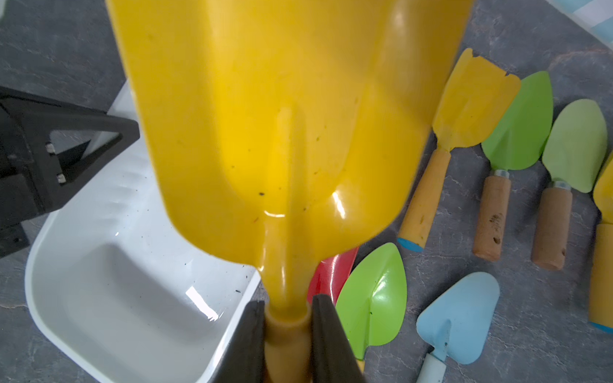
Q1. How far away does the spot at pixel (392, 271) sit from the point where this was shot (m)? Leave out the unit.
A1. 0.266

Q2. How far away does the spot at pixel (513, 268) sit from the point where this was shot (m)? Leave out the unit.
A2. 0.300

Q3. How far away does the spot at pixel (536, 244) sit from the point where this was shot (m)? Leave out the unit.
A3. 0.277

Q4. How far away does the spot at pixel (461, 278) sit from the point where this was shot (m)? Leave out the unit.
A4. 0.292

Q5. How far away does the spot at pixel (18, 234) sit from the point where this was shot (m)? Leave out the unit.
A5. 0.125

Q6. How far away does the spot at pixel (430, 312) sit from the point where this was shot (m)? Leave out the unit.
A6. 0.277

